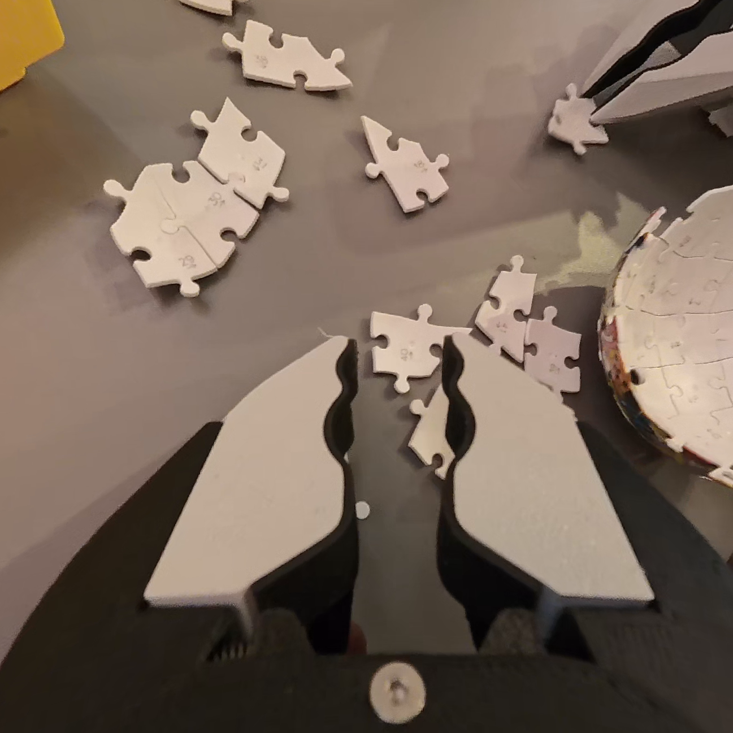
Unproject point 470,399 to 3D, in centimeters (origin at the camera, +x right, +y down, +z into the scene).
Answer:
(2.3, 0.7, 9.8)

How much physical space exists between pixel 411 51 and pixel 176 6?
9.2cm

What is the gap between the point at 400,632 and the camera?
157 millimetres

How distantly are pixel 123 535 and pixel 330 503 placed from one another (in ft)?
0.104

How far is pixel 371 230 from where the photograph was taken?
181 millimetres

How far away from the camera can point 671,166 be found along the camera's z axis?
230mm

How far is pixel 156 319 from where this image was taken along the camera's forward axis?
157 millimetres

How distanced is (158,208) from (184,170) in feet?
0.063

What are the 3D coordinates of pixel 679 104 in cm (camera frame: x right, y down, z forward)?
(13.9, -11.5, 19.3)

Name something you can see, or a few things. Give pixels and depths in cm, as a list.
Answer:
- grey matte table (4, 362): 14.4 cm

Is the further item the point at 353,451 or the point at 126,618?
the point at 353,451

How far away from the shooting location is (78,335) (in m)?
0.150

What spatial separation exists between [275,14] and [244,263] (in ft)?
0.342

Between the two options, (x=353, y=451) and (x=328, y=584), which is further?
(x=353, y=451)

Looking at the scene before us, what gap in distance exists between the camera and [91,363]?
0.150 meters

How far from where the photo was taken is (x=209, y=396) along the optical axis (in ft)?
0.513

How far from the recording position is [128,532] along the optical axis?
0.073 m
